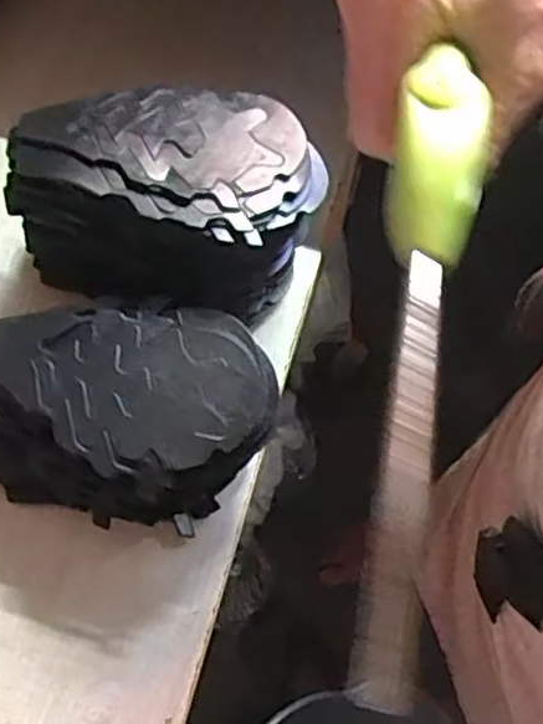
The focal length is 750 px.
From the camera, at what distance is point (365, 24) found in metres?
0.271

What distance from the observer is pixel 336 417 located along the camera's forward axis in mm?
1302

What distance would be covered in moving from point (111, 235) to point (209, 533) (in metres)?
0.208

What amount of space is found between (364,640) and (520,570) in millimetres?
275

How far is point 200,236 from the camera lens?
463mm

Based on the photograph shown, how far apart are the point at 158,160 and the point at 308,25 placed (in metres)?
0.318

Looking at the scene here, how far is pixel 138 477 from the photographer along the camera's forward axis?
43.0 cm

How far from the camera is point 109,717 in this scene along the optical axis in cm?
46.7

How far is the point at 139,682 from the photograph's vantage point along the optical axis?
477 mm

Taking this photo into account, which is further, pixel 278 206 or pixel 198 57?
pixel 198 57

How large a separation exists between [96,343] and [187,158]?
4.99 inches

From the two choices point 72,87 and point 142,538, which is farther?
point 72,87

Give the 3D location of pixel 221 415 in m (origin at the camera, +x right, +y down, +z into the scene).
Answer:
(-0.030, 0.032, 0.452)

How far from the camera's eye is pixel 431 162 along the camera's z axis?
0.218m

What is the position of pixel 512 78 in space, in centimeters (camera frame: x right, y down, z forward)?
(8.5, -9.9, 26.9)

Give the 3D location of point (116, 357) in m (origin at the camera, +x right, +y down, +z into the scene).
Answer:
(-0.093, -0.003, 0.457)

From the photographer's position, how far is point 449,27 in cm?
26.1

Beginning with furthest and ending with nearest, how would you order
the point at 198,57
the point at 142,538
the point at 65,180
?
1. the point at 198,57
2. the point at 142,538
3. the point at 65,180

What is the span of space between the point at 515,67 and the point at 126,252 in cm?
29.1

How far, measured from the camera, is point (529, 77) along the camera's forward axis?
0.270 meters

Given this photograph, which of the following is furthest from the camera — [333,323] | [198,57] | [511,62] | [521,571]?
[333,323]

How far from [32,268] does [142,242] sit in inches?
6.27
